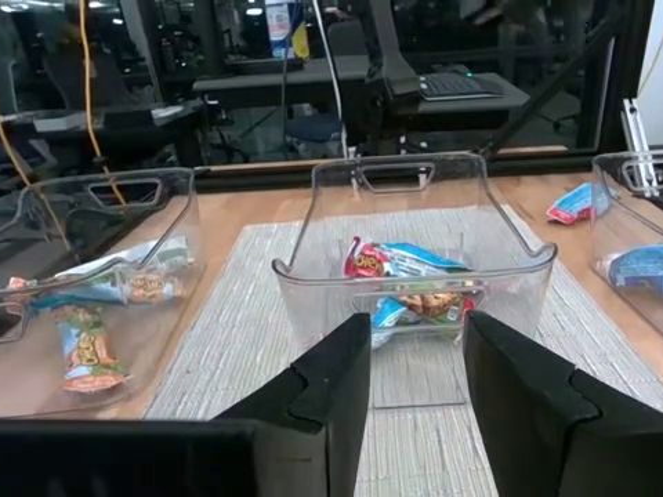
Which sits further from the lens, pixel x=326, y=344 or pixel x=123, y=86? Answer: I think pixel x=123, y=86.
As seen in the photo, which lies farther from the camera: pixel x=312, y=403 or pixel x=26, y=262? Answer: I'd go with pixel x=26, y=262.
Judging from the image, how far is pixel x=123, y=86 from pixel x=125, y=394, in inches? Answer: roughly 79.4 inches
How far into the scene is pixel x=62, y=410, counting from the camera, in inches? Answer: 13.2 inches.
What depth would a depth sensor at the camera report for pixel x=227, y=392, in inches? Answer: It's about 13.0 inches away.
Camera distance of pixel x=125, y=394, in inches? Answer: About 13.4 inches from the camera.
